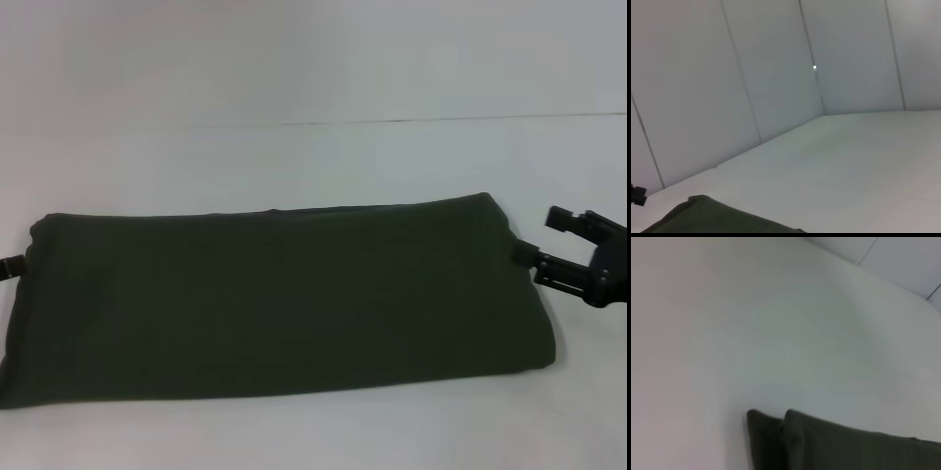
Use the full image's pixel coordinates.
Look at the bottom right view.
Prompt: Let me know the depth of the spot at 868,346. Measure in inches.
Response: Maybe 23.4 in.

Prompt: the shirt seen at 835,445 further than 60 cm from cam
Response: no

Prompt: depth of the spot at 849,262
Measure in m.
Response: I'd say 1.039 m.

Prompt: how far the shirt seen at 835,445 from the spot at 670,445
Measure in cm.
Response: Just about 17.8 cm.

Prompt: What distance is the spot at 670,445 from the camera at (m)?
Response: Roughly 0.250 m from the viewpoint.

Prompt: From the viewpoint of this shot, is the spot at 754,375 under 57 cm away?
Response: yes

